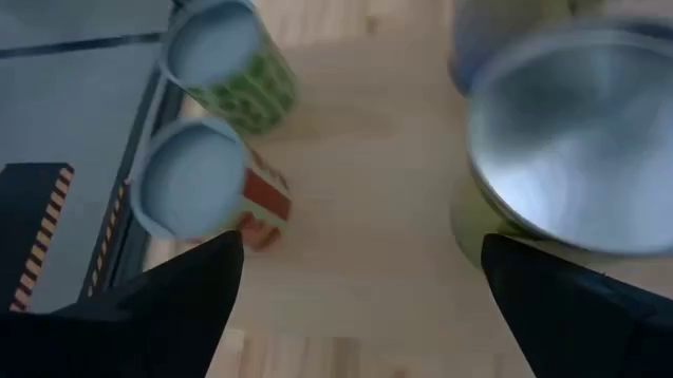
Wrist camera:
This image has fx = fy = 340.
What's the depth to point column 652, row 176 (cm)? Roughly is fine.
Roughly 8 centimetres.
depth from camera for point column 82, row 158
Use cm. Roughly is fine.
Roughly 173 centimetres.
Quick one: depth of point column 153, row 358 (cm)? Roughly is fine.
Roughly 6 centimetres.
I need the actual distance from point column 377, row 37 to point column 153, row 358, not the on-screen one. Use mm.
Roughly 230 millimetres.
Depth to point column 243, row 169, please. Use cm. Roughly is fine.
Roughly 16 centimetres.
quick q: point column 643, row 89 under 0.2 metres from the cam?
Yep.
